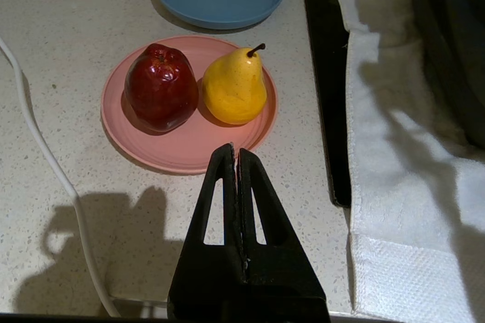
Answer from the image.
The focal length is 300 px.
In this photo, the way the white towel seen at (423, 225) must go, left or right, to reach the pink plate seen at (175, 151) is left.
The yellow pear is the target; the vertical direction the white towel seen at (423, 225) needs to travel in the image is up.
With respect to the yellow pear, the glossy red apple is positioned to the left in the frame.
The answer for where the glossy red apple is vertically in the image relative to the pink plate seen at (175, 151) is up.
